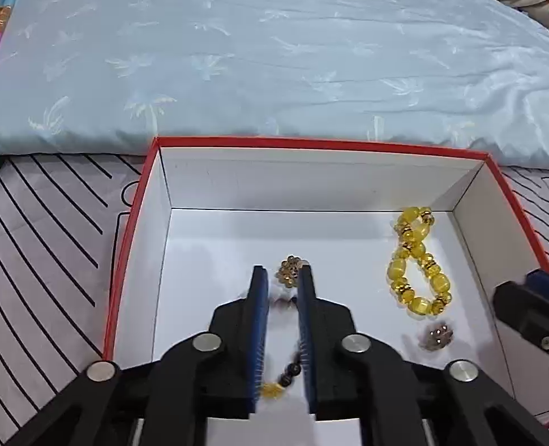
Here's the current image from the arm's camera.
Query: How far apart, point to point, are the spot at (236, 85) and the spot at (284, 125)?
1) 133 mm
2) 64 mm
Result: 2
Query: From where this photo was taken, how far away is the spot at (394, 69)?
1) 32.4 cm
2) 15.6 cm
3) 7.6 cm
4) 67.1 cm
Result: 1
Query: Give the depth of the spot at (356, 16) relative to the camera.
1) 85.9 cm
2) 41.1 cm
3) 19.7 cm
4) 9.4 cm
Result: 2
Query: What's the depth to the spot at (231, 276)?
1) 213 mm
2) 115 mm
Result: 1
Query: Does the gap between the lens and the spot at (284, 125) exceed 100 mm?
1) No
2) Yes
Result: 2
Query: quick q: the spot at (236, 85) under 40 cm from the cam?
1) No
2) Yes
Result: 2
